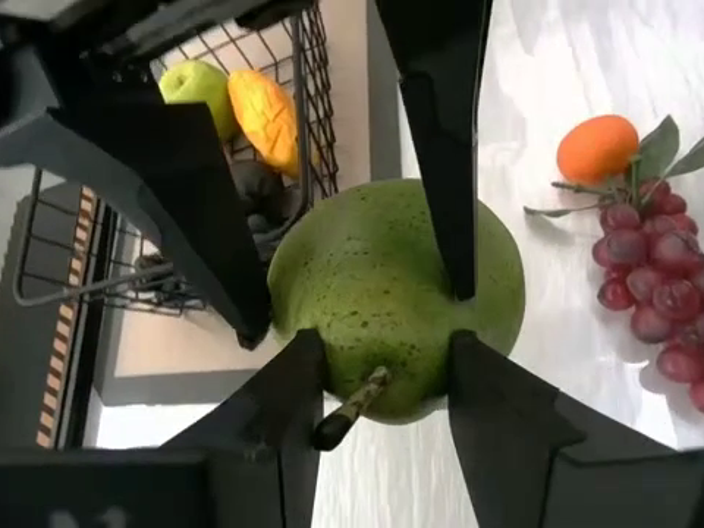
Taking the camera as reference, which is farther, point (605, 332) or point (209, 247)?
point (605, 332)

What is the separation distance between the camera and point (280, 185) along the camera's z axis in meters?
0.374

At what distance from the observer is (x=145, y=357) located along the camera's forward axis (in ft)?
1.325

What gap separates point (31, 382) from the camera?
1611mm

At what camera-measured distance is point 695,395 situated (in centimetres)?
22.2

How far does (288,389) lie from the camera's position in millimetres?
75

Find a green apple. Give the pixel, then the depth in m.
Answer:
(198, 90), 0.396 m

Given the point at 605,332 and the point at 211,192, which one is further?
the point at 605,332

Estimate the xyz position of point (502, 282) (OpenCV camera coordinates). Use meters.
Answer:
(0.039, 0.005, 0.126)

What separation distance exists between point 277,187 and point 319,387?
29.7cm

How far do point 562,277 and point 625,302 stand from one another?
0.150 feet

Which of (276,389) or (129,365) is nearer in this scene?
(276,389)

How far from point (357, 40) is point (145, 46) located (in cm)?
34.5

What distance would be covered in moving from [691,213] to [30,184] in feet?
7.881

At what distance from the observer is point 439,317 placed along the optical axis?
0.105 metres

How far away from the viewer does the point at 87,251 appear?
0.451 metres

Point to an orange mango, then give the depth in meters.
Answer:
[264, 118], 0.363 meters

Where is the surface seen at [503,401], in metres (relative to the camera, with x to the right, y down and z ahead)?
(0.023, 0.021, 0.073)

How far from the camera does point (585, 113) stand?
1.053 ft
